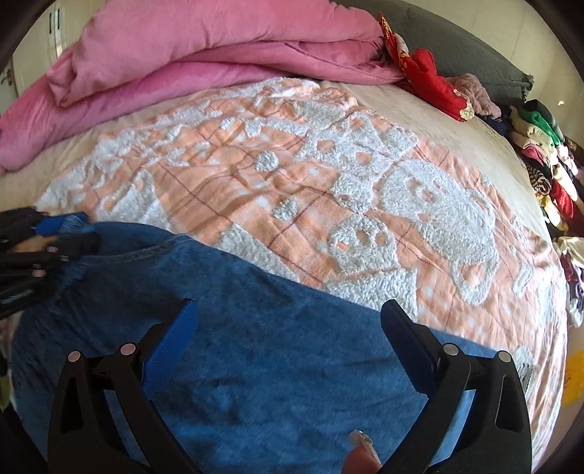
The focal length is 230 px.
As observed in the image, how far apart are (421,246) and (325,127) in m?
0.187

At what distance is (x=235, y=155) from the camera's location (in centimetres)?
20.6

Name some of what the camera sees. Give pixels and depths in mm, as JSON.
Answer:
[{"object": "peach-and-white tufted bedspread", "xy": [256, 175], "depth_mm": 195}]

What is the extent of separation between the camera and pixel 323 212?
182 mm

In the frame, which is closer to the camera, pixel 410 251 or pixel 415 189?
pixel 410 251

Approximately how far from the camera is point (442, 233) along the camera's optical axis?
0.192 metres

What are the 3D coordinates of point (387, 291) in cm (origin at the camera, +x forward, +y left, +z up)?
(15.5, -7.4, -3.9)

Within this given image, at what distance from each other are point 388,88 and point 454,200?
52.8 centimetres

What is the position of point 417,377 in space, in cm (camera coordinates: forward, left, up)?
(6.3, -4.9, -5.3)

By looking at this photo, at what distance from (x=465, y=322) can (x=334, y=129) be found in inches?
10.59

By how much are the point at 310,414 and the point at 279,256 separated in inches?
4.22

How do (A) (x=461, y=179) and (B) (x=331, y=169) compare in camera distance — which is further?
(A) (x=461, y=179)

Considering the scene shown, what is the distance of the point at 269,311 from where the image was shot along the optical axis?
0.404ft

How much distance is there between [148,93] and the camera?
278 mm

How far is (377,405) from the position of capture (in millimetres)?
104

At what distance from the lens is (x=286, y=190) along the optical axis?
0.623 ft

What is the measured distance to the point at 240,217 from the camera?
0.169 meters

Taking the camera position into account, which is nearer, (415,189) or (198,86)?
(415,189)
